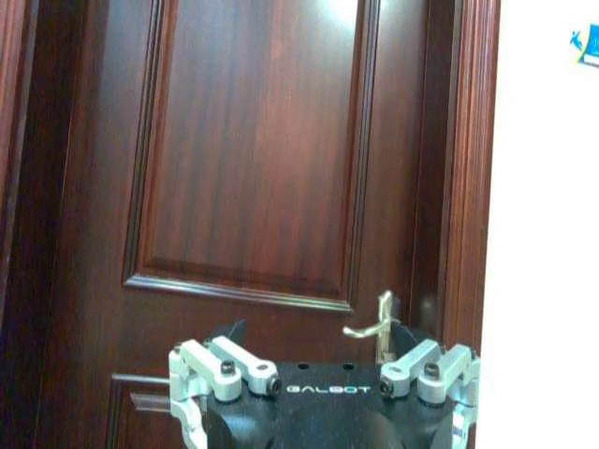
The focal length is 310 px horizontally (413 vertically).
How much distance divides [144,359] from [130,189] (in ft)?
0.738

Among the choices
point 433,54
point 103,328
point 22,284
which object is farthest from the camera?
point 433,54

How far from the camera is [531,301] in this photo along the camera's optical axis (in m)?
0.529

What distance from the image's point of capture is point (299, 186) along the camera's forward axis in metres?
0.583

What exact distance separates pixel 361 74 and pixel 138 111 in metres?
0.425

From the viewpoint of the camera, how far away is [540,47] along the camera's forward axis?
0.557m

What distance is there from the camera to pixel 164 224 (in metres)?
0.543

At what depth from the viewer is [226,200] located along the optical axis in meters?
0.562

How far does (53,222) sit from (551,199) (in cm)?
86.0

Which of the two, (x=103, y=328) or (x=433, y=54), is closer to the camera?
(x=103, y=328)

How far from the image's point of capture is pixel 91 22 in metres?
0.537

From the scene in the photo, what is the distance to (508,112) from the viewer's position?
1.784 ft

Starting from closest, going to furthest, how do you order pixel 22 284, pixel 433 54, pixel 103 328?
pixel 22 284 < pixel 103 328 < pixel 433 54

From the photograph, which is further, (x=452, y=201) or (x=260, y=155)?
(x=260, y=155)

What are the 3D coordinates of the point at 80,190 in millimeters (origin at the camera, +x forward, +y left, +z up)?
(522, 388, 43)

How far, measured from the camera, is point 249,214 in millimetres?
566

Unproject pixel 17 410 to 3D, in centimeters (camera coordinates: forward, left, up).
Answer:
(45.8, 43.4, -21.2)

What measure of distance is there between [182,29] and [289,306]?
0.433m

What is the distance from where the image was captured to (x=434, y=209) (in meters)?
0.548

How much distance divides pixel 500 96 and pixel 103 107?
707 millimetres

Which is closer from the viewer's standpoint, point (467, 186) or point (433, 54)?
point (467, 186)

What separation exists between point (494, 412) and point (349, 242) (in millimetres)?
327

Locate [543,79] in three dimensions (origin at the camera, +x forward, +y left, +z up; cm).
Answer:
(55.5, -43.6, 19.7)
